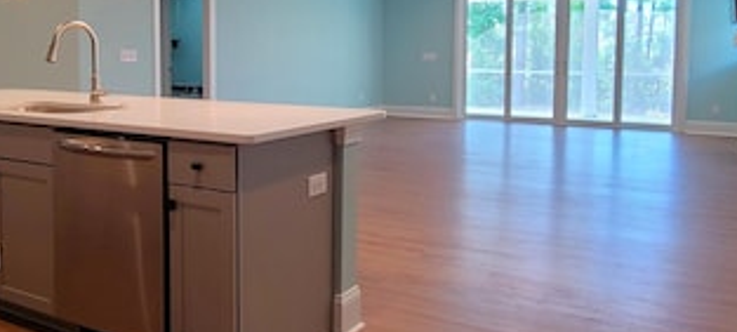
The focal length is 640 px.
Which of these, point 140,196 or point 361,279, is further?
point 361,279

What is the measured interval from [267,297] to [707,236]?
9.89 ft

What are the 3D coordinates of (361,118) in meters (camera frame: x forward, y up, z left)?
(2.47, 0.19, 0.03)

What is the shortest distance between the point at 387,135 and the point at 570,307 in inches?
217

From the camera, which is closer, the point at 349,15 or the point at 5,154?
the point at 5,154

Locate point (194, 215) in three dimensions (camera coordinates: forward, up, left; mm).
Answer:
(2079, -154, 562)

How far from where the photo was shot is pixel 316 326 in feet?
8.15

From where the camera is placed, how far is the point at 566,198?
497cm

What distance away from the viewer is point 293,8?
8.40m

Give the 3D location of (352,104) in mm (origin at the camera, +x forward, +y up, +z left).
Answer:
(10315, 1006, 276)

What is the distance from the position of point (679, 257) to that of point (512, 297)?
1196 mm

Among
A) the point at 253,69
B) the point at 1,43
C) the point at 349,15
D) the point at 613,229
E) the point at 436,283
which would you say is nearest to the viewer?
the point at 436,283

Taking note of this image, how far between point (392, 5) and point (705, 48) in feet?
15.5

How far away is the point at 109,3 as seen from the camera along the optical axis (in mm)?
5695

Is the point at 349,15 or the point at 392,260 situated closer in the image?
the point at 392,260

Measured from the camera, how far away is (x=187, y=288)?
215 centimetres

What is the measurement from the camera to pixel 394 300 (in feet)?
9.79

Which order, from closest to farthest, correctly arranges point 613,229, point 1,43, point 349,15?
point 613,229
point 1,43
point 349,15

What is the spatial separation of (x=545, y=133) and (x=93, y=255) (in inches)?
287

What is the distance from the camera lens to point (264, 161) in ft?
6.84

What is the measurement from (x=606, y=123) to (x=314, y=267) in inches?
311

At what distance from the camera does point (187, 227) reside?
2100 mm

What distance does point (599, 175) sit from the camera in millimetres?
5883
